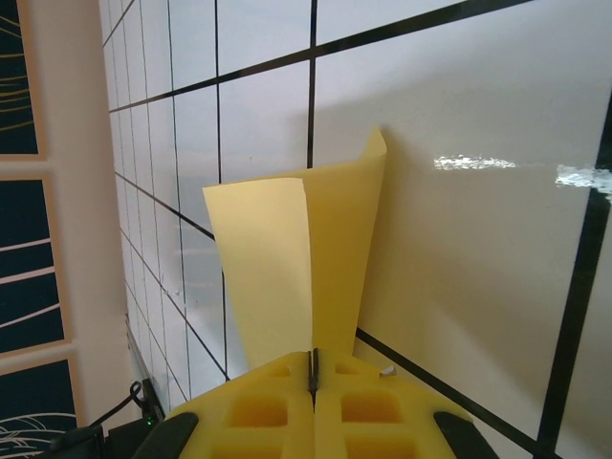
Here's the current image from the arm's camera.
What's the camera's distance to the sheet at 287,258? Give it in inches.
4.6 inches or so.

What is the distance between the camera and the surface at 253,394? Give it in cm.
Close to 7.0 centimeters.

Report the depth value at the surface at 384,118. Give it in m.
Close to 0.116 meters.

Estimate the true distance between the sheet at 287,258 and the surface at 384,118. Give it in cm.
About 5.3 centimeters, straight-line.

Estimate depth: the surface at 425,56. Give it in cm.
It's roughly 10.1 centimeters from the lens.

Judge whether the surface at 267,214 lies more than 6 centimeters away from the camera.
Yes

